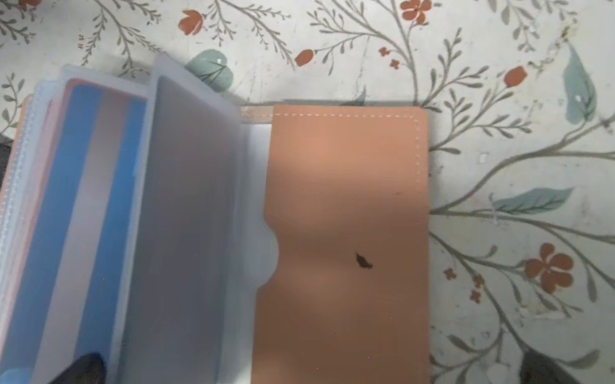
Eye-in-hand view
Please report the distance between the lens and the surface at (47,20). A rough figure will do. About 7 inches
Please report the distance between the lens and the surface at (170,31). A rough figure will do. About 7 inches
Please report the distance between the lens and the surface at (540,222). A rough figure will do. About 6 inches
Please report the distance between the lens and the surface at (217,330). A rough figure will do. About 6 inches
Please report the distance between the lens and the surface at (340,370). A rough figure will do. About 5 inches
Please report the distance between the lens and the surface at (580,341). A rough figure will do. About 6 inches
